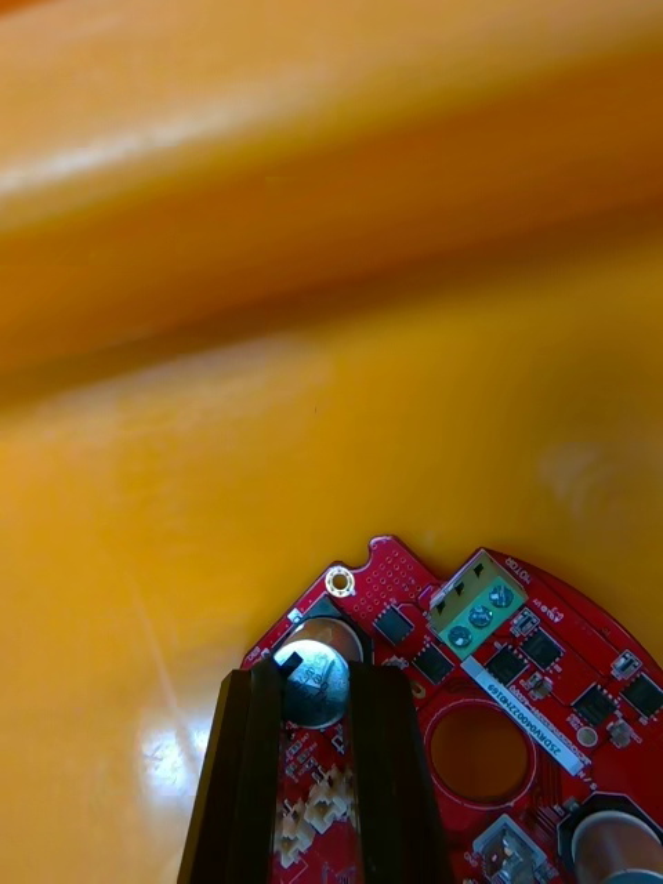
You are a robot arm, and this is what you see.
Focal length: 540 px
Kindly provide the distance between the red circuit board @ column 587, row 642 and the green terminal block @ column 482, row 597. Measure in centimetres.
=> 2.3 cm
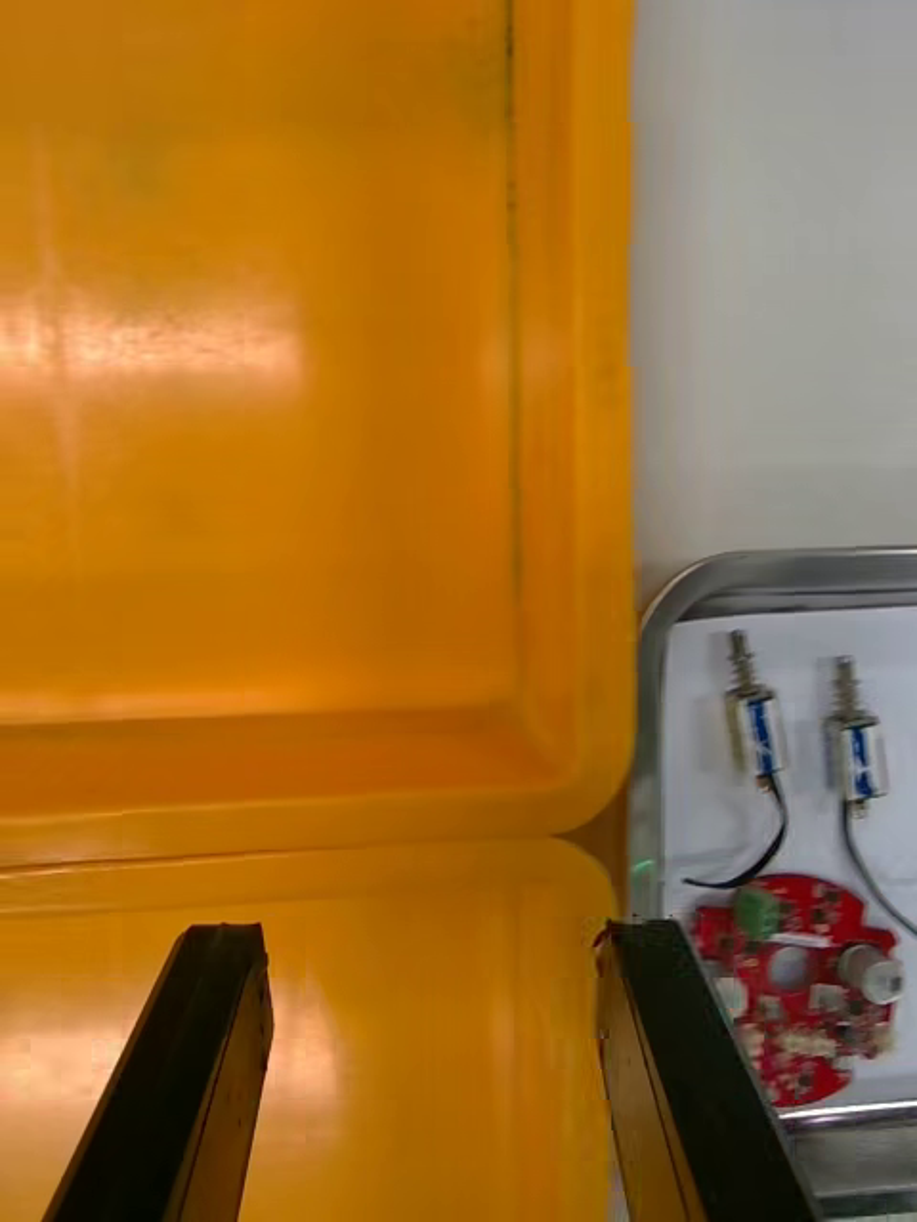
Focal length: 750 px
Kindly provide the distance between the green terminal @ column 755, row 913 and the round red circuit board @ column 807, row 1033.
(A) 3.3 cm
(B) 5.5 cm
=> (B) 5.5 cm
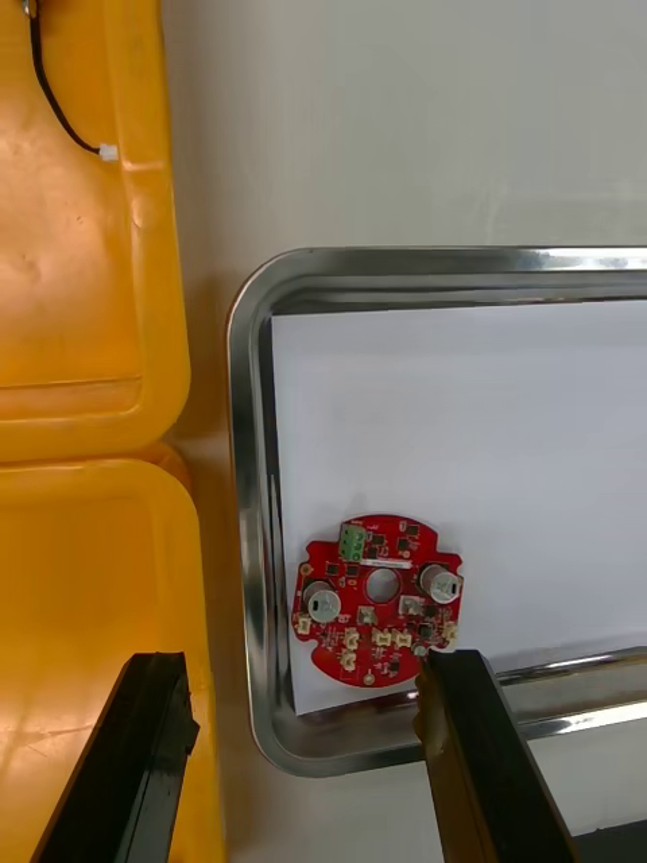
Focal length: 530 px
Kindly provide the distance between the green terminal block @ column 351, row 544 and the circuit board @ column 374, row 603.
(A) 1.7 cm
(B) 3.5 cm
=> (B) 3.5 cm
